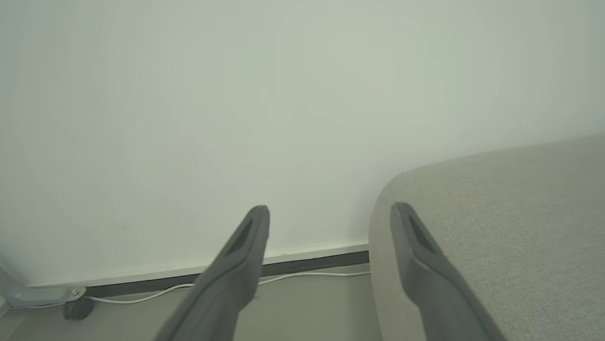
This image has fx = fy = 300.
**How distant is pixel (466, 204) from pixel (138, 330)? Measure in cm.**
78.1

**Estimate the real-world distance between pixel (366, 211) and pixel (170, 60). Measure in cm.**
49.6

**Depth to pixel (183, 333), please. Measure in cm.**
6.3

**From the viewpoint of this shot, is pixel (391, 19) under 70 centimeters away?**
yep

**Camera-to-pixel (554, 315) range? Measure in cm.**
21.0

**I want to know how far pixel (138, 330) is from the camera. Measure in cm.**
73.1

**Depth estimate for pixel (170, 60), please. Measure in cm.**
55.4

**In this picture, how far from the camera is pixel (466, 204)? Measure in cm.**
35.2

